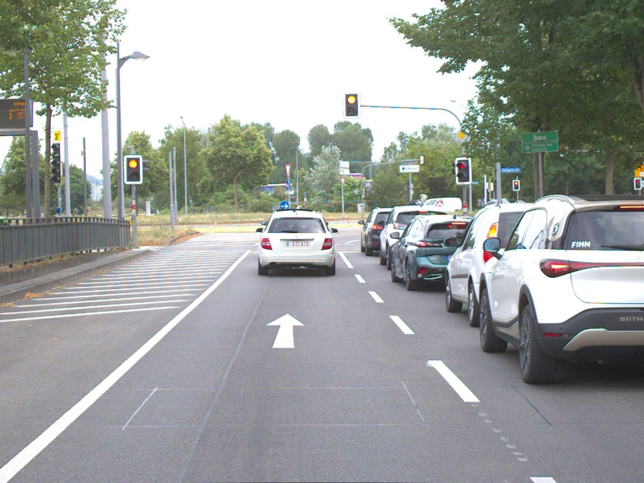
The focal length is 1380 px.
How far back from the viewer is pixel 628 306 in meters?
11.2

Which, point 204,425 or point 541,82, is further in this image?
point 541,82

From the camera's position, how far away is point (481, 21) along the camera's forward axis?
32773mm

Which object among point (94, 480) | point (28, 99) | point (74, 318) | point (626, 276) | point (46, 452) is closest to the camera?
point (94, 480)

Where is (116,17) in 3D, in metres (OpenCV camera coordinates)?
(-4.81, -5.20, 32.26)

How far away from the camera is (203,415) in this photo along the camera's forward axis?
10.0 metres

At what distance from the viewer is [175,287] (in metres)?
25.9

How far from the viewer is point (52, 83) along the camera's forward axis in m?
32.2

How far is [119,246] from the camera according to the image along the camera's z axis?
128ft

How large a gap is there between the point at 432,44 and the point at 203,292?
33.8 ft

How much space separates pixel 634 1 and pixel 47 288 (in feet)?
36.4

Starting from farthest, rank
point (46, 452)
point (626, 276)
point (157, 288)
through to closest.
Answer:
point (157, 288), point (626, 276), point (46, 452)

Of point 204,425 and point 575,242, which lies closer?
point 204,425

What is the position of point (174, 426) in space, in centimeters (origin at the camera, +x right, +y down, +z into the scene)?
(-102, 127, 952)

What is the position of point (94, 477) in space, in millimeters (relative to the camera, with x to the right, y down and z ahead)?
(-1280, 1322, 7754)

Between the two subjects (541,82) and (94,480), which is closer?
(94,480)

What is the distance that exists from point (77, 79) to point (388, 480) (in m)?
24.8

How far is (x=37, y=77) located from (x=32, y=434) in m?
22.8

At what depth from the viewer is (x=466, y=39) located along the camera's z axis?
33306 mm

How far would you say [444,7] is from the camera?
3272cm

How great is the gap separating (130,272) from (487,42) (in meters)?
9.68

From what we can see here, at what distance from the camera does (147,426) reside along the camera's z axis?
31.1 ft

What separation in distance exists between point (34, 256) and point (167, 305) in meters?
6.25
